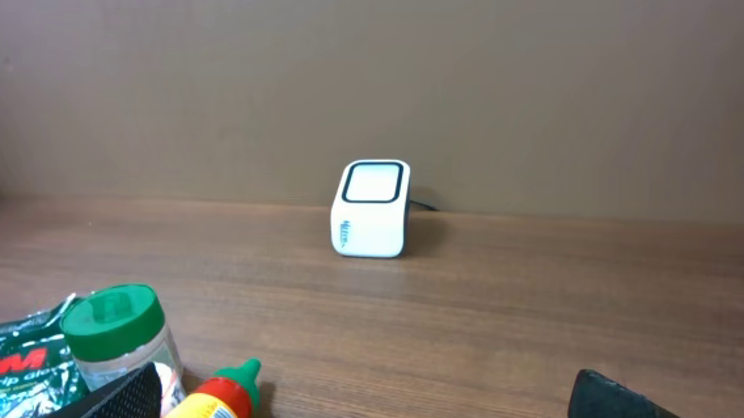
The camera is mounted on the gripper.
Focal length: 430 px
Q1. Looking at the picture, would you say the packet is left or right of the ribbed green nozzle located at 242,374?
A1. left

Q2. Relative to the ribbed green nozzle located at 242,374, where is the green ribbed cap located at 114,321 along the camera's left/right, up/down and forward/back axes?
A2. 0.087 metres left, then 0.042 metres up, then 0.016 metres back

